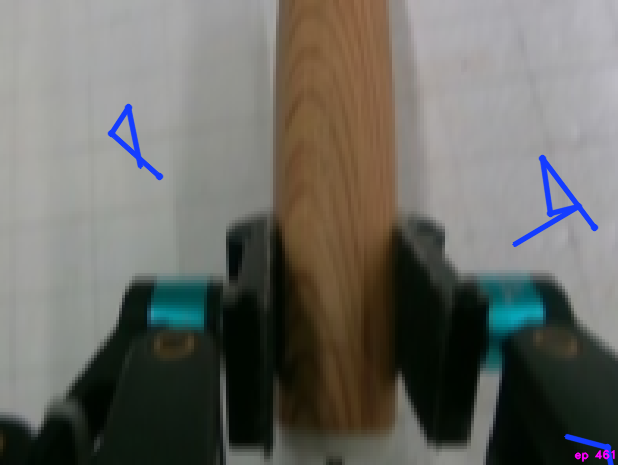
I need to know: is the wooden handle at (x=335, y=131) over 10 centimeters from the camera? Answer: no
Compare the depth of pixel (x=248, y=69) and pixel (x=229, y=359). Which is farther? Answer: pixel (x=248, y=69)
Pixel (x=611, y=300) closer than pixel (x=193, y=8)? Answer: yes
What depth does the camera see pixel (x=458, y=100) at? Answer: about 13.8 centimeters
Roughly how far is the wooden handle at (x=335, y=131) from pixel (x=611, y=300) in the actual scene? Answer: about 8.1 centimeters
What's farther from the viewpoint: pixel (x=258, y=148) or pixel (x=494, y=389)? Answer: pixel (x=258, y=148)
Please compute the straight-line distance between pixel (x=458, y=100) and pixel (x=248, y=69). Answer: about 5.7 centimeters
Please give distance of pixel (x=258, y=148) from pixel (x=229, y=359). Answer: about 8.1 centimeters
